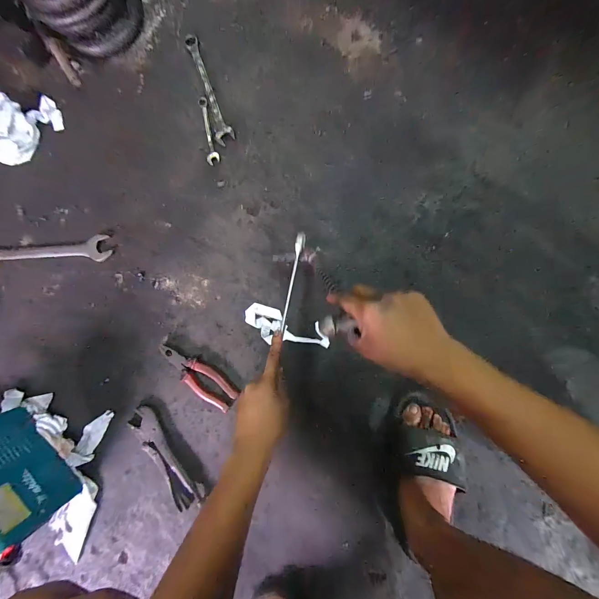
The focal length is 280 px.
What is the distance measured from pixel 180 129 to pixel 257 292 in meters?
0.439

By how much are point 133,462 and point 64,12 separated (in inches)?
40.39

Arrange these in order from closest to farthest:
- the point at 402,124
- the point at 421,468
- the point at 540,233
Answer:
the point at 421,468 → the point at 540,233 → the point at 402,124

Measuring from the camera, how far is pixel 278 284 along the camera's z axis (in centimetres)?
62.5

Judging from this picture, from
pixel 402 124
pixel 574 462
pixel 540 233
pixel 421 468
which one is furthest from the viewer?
pixel 402 124

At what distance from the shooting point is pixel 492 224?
22.56 inches

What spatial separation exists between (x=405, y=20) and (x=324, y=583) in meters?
1.202

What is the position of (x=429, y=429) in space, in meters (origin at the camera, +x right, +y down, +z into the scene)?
(0.241, 0.241, 0.523)

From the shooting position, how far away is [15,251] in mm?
686

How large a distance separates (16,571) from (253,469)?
0.653 meters

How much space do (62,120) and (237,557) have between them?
100.4 cm

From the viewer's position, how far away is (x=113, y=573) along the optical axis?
57.3 centimetres

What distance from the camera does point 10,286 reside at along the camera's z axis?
0.670 meters

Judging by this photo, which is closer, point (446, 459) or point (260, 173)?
point (446, 459)

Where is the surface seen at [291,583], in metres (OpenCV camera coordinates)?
(-0.016, 0.525, 0.521)

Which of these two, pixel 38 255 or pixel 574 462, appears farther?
pixel 38 255

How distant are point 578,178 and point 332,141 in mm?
476

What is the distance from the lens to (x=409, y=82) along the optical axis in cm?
64.5

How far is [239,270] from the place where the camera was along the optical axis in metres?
0.628

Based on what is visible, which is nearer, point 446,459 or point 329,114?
point 446,459

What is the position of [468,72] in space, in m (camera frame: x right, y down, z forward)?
(0.354, -0.476, 0.590)

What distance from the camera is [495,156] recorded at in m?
0.579

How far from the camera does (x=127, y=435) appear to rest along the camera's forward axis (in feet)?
1.941
